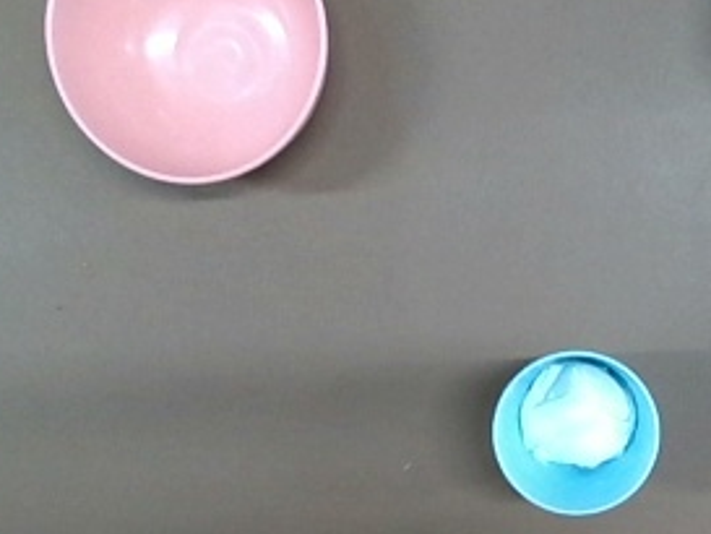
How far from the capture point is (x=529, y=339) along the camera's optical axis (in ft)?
1.747

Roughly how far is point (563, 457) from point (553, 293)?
8.7 centimetres

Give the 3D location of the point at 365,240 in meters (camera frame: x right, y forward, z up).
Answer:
(0.007, 0.552, 0.013)

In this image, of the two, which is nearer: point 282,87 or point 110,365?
point 282,87

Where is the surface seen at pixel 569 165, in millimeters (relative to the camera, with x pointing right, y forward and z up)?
(111, 527, 53)

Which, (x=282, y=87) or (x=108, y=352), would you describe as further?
(x=108, y=352)

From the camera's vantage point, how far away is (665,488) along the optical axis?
51.6 centimetres

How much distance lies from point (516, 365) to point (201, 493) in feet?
0.624

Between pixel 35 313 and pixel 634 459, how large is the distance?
33.6cm

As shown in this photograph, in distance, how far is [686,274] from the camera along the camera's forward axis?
1.683 ft

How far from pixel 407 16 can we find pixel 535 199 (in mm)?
113

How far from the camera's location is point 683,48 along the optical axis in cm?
51.3

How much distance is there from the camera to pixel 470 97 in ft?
1.766

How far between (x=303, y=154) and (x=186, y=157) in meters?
0.059

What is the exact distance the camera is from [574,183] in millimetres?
526

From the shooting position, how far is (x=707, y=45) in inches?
20.07

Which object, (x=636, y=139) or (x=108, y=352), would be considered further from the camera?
(x=108, y=352)

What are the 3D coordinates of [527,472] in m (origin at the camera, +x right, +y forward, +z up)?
(0.086, 0.498, -0.103)

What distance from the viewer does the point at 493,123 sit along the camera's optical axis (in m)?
0.536

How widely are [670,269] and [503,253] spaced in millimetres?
88

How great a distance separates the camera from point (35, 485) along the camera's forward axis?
59.7 centimetres
